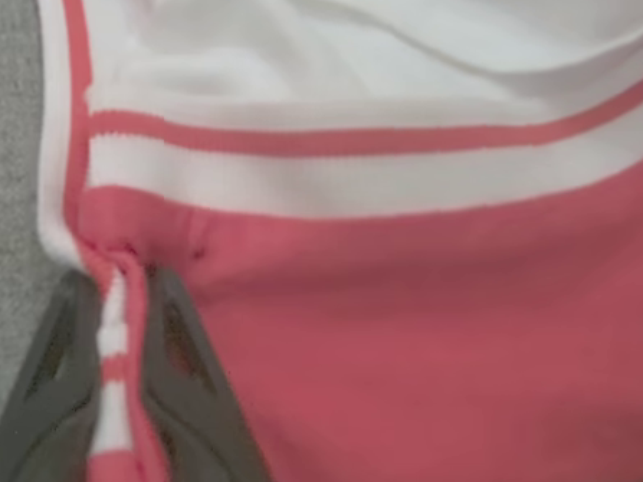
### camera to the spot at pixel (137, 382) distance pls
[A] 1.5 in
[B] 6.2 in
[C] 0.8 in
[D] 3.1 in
[D]

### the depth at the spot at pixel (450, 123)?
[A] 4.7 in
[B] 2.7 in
[A]

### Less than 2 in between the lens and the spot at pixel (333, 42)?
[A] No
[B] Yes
[A]

